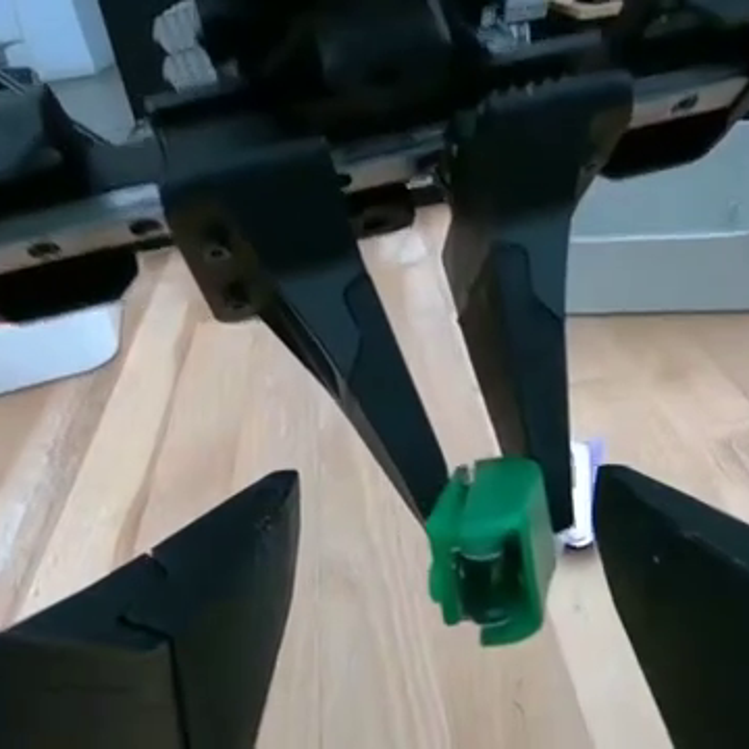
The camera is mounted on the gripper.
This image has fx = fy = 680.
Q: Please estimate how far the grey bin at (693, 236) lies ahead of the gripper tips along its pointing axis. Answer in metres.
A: Around 0.308 m forward.
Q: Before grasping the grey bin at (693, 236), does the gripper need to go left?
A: No
